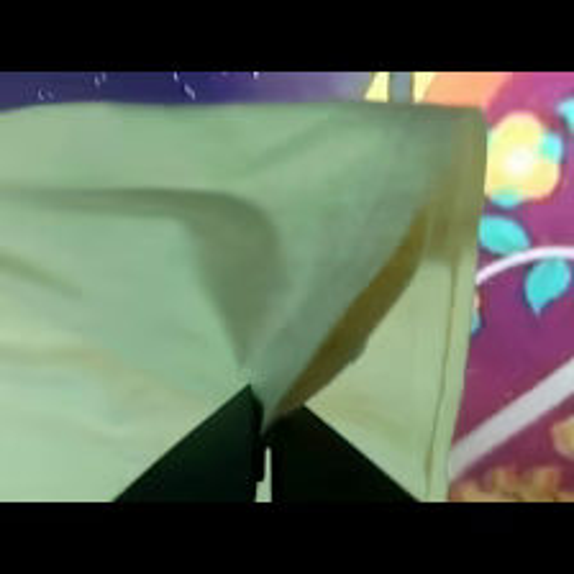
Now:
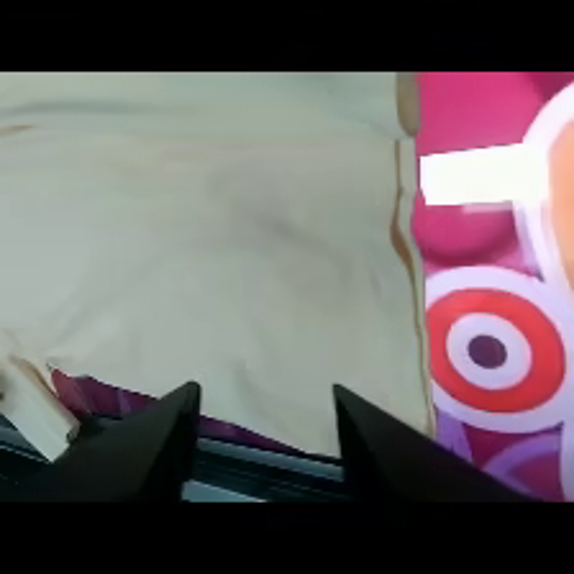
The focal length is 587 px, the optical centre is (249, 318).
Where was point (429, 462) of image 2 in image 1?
on the gripper
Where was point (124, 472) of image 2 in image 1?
on the gripper
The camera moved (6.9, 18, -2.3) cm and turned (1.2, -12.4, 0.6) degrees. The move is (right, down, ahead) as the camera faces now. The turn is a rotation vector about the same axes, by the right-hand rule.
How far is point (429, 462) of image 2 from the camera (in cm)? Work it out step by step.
Same point in image 1: it moves with the camera, so can't triangulate
Depth: about 11.5 cm
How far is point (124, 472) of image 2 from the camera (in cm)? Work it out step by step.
Same point in image 1: it moves with the camera, so can't triangulate
Depth: about 10.9 cm
